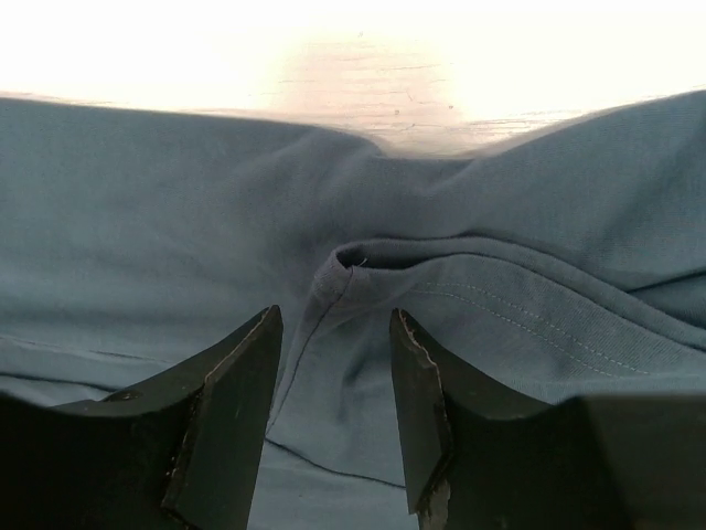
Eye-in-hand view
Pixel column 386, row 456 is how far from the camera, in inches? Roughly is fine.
The camera is 8 inches from pixel column 386, row 456.
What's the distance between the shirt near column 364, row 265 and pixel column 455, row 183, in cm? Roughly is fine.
roughly 4 centimetres
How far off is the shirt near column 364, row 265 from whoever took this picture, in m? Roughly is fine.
Depth: 0.17 metres.
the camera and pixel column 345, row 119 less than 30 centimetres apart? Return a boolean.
True
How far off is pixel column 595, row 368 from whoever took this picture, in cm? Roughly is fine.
Roughly 16 centimetres.
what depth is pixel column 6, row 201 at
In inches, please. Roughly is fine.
It's 7 inches away.
